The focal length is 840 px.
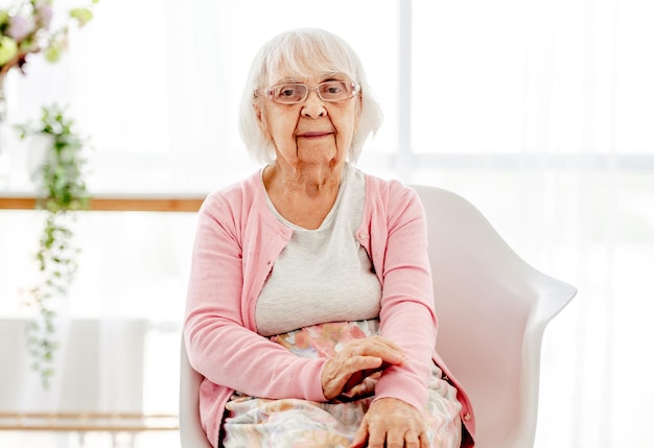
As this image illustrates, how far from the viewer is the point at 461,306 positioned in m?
2.02

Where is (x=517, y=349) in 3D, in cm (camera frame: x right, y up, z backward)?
(43, -28, -189)

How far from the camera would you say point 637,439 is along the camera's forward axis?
2828mm

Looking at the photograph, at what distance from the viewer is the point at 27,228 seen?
2809 millimetres

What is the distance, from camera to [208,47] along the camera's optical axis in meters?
2.62

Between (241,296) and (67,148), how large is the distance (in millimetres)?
1149

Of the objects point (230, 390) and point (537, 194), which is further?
point (537, 194)

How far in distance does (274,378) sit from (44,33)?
0.73 metres

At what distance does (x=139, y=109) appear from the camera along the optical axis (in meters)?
2.68

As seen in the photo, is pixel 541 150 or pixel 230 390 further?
pixel 541 150

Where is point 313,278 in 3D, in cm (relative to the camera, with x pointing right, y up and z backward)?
(-3, -11, -172)

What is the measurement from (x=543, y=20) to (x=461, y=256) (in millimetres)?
960

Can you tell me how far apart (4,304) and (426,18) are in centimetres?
169

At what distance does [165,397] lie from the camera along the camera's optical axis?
112 inches

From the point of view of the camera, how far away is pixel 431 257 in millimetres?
2080

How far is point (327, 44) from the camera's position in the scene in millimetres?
1753

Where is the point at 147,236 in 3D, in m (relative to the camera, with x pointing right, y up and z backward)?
(-0.59, -0.04, -2.77)

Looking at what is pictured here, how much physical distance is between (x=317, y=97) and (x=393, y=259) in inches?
14.7

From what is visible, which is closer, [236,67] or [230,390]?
[230,390]

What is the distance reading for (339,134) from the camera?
176 cm

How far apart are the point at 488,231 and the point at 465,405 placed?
47 cm
